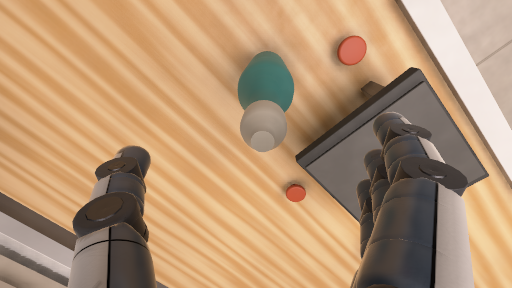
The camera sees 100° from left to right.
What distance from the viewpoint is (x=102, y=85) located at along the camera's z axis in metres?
0.413

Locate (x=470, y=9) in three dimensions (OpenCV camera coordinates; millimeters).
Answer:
(1024, -642, 1031)

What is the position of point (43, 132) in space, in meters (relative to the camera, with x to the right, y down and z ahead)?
(-0.458, -0.025, 0.466)

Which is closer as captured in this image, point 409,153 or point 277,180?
point 409,153

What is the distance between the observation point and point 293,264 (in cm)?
61.6

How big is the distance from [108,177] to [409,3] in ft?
1.403

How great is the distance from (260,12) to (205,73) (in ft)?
0.449

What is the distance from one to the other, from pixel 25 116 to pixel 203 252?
20.46 inches

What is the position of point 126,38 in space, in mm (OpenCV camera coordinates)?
(-224, -182, 373)

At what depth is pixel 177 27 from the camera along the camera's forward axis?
1.186 feet

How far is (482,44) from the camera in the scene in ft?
3.587

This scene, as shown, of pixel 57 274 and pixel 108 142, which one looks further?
pixel 57 274

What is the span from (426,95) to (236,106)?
29.2 centimetres

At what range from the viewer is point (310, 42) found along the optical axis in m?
0.361

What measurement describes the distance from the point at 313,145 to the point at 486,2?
137.9cm

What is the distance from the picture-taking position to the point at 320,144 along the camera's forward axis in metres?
0.322

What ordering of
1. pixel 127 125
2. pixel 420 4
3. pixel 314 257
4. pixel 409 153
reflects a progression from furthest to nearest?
pixel 314 257 > pixel 127 125 > pixel 420 4 > pixel 409 153

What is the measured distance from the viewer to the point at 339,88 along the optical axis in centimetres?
39.2

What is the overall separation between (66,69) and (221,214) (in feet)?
1.434

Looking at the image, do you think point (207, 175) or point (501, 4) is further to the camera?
point (501, 4)

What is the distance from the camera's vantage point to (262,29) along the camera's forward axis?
356 mm

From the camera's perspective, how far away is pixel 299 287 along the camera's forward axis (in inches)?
26.07

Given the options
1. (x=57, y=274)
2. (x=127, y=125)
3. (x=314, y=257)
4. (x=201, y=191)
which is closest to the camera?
(x=127, y=125)
